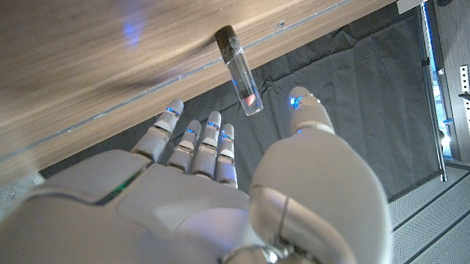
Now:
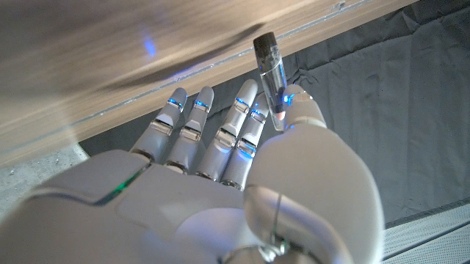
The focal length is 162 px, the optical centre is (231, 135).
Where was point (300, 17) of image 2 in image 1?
[250, 33]
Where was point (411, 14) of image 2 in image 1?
[349, 32]
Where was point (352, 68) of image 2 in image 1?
[311, 77]
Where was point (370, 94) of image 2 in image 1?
[328, 99]
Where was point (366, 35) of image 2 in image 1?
[317, 50]
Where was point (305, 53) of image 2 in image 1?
[269, 66]
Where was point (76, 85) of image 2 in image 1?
[46, 95]
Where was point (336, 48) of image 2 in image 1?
[295, 61]
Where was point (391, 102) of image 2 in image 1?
[345, 104]
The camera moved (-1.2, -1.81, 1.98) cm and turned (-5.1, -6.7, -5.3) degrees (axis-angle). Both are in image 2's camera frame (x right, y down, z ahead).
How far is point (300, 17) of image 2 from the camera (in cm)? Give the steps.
Match in image 1: (250, 33)
Lens distortion: small, but non-square pixels can throw off triangulation
Depth ~ 15.9 cm
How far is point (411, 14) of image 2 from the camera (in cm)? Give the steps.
Match in image 1: (349, 32)
Lens distortion: small, but non-square pixels can throw off triangulation
Depth ~ 53.0 cm
